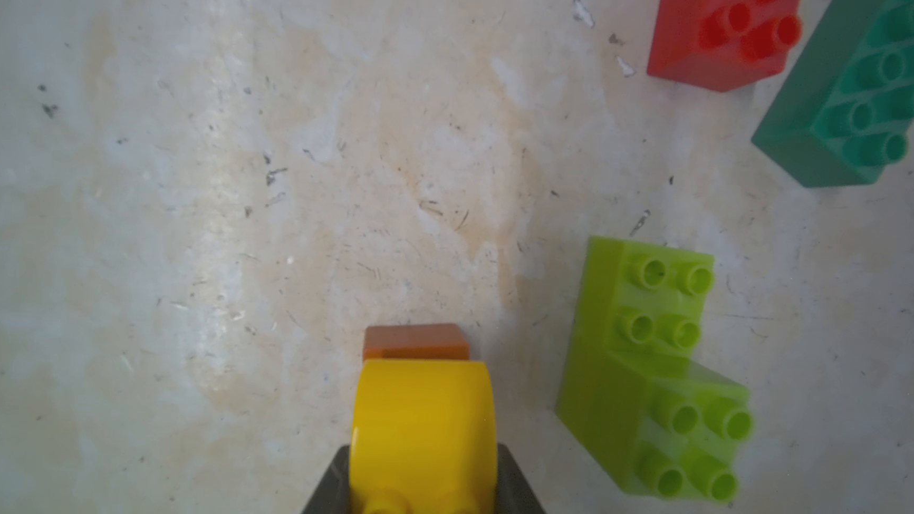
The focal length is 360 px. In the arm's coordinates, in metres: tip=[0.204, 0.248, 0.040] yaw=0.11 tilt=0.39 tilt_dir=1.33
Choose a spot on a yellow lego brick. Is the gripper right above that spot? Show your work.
Yellow lego brick: pixel (423, 425)
Going straight down, the gripper lands at: (428, 453)
Error right in the picture ≈ -0.004 m
Error up in the picture ≈ 0.019 m
Picture right, in the arm's axes = (cos(yaw), sin(yaw)) = (cos(0.11), sin(0.11)) = (0.994, 0.110)
Picture up, in the arm's axes = (-sin(yaw), cos(yaw)) = (-0.110, 0.994)
Move = error right × picture right + error up × picture up = -0.004 × (0.994, 0.110) + 0.019 × (-0.110, 0.994) = (-0.006, 0.018) m
Goal = tip + move = (0.204, 0.248) + (-0.006, 0.018) = (0.198, 0.266) m
Length of the move = √((-0.006)² + 0.018²) = 0.019 m
Lined up (within 0.02 m)? 0.019 < 0.02, so yes
